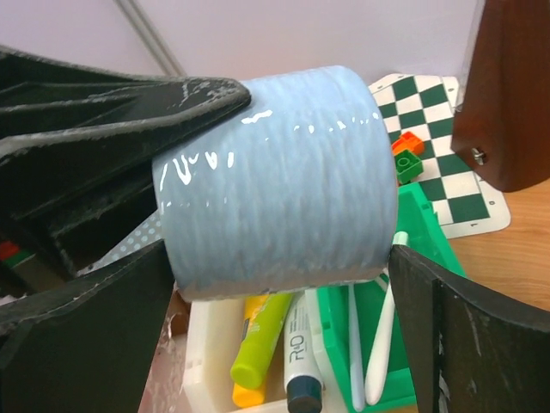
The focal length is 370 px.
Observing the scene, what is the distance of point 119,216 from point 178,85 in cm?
5.0

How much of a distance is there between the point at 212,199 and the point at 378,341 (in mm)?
238

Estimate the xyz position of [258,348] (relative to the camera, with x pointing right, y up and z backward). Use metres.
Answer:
(-0.014, -0.123, -0.322)

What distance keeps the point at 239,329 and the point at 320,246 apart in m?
0.295

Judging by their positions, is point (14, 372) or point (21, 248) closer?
point (14, 372)

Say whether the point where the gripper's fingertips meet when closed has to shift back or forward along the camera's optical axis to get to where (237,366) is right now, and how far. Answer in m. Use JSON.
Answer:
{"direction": "forward", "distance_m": 0.159}

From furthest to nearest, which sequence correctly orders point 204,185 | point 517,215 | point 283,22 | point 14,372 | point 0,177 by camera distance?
point 283,22 → point 517,215 → point 204,185 → point 0,177 → point 14,372

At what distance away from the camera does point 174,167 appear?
0.120 meters

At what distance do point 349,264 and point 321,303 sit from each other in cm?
19.0

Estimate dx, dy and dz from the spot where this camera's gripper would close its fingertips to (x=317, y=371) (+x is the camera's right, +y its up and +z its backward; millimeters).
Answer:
(31, -114, -144)

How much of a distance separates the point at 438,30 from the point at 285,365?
49.6 centimetres

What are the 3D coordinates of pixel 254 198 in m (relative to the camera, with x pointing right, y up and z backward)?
(-0.006, 0.003, -0.122)

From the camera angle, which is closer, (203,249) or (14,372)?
(14,372)

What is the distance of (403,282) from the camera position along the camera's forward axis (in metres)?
0.126

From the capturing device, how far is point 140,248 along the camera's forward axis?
0.131 m

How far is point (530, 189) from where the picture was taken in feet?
1.263

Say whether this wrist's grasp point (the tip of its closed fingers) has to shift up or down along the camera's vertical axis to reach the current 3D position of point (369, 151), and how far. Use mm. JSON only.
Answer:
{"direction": "up", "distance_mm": 36}

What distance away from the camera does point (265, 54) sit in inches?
27.45

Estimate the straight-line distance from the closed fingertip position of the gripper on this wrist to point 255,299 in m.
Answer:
0.295

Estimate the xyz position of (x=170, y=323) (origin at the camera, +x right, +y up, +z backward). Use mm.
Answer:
(-119, -134, -428)

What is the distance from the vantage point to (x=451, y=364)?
8.6 centimetres

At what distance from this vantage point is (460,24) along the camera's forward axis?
0.497 m

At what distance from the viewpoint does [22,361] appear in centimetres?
6.7

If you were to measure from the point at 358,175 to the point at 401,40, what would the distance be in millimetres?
523

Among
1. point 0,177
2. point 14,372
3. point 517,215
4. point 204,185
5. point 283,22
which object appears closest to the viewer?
point 14,372

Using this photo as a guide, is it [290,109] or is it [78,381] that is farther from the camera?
[290,109]

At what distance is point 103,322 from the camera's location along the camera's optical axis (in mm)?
94
